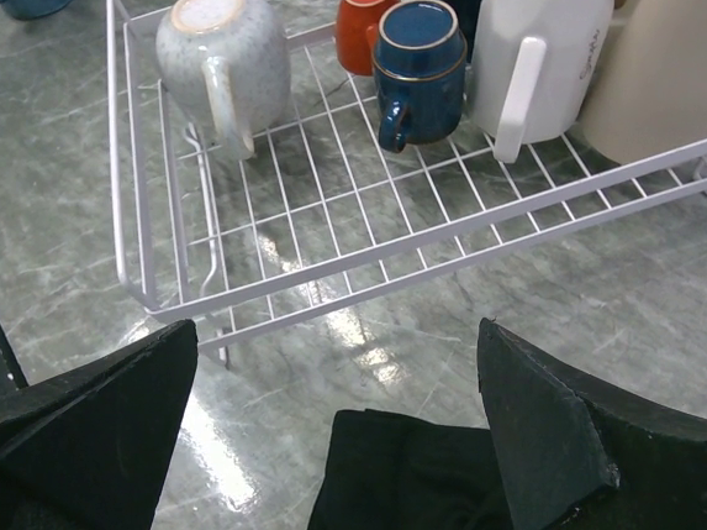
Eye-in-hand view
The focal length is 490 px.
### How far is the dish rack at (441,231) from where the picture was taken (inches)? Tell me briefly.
The depth of the dish rack at (441,231) is 10.3 inches.

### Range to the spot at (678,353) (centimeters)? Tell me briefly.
The estimated depth of the spot at (678,353) from the camera is 31.8 centimeters.

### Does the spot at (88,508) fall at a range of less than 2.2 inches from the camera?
No

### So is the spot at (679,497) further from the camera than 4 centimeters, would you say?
Yes

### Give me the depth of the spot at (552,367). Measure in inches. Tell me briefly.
Looking through the camera, the spot at (552,367) is about 4.1 inches away.

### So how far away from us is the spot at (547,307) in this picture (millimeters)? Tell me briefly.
In camera coordinates, the spot at (547,307) has a depth of 344 millimeters.

